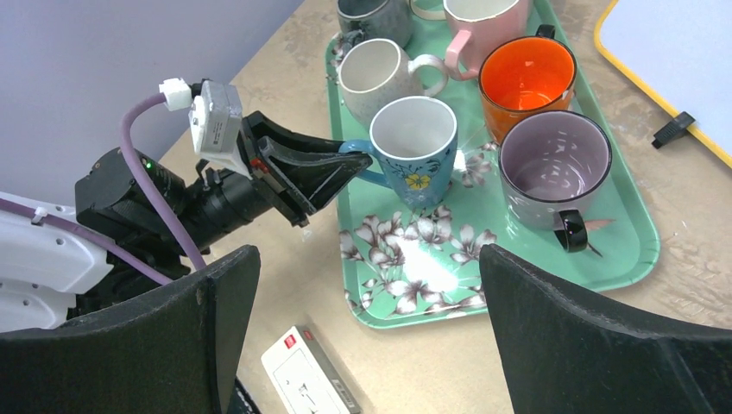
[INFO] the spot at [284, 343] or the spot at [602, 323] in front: The spot at [602, 323].
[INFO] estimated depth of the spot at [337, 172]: 373 mm.
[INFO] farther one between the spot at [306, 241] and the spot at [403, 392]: The spot at [306, 241].
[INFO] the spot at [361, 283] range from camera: 430 mm.
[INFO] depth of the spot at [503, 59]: 381 mm.
